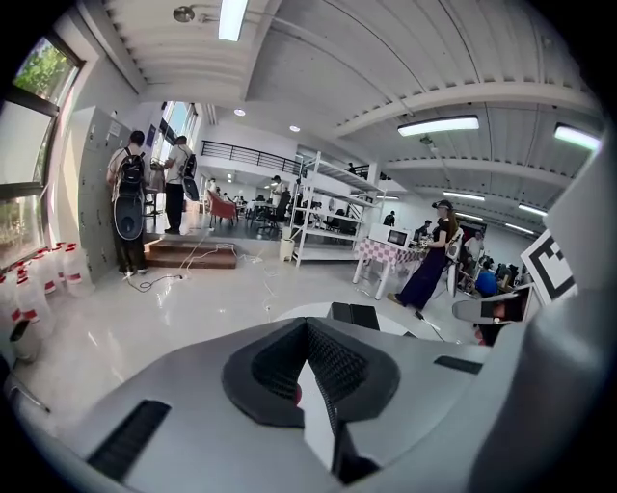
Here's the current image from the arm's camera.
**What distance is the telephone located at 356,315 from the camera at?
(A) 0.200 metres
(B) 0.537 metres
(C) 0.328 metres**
(C) 0.328 metres

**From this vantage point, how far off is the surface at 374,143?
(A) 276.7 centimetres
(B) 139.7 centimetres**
(A) 276.7 centimetres

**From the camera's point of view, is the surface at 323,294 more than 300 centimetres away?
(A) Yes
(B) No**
(B) No

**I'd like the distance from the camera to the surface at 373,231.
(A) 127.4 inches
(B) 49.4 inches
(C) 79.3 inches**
(C) 79.3 inches

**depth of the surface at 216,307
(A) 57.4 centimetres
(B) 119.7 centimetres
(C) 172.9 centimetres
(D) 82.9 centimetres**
(B) 119.7 centimetres

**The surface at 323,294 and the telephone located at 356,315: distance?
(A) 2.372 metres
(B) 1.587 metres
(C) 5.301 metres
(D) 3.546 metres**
(B) 1.587 metres

